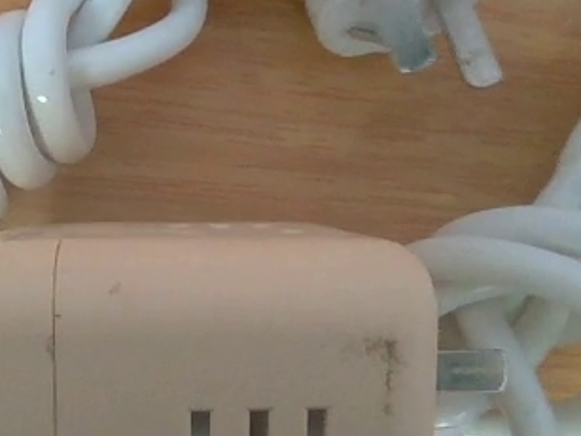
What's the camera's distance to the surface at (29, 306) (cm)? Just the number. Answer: 7.3
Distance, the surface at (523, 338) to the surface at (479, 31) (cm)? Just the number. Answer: 5.3
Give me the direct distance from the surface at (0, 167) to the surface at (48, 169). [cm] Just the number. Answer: 0.8
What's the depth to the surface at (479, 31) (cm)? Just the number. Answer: 13.5
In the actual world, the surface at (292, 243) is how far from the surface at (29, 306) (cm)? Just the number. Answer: 2.9
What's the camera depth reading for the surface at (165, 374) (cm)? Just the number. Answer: 7.5
